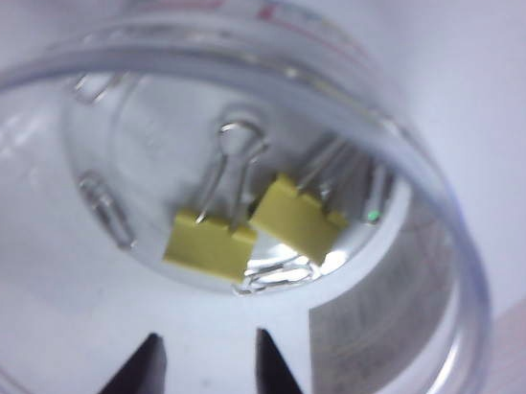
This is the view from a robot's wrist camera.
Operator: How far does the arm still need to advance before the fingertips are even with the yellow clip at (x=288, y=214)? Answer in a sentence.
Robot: The approach depth from the fingertips to the yellow clip at (x=288, y=214) is about 3.6 cm.
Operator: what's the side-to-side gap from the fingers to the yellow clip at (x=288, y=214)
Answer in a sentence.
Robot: Measured sideways from the fingers, the position of the yellow clip at (x=288, y=214) is 1.9 cm to the right.
